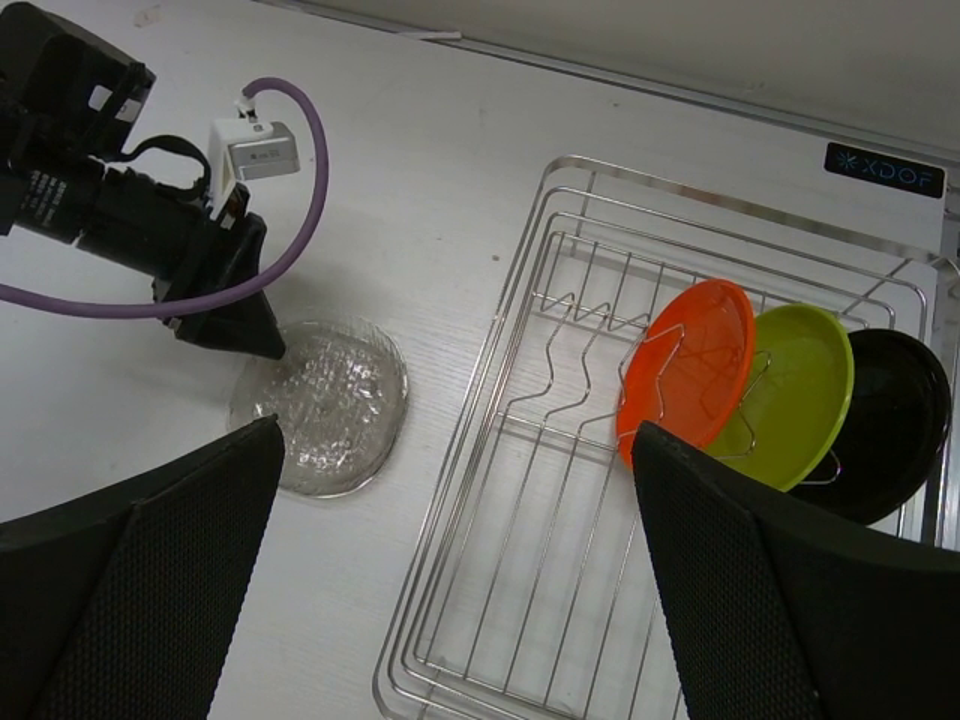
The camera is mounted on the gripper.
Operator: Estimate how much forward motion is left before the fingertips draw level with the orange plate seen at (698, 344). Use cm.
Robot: Approx. 19.9 cm.
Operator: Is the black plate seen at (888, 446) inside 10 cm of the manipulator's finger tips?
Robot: No.
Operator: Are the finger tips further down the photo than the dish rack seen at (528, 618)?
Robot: No.
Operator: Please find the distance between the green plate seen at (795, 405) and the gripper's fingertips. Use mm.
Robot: Approx. 319 mm.
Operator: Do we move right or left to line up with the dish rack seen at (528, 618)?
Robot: Right.
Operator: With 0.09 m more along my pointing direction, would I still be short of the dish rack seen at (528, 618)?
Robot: No.
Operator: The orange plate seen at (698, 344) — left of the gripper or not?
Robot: No.
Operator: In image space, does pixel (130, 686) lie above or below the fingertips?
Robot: Below.
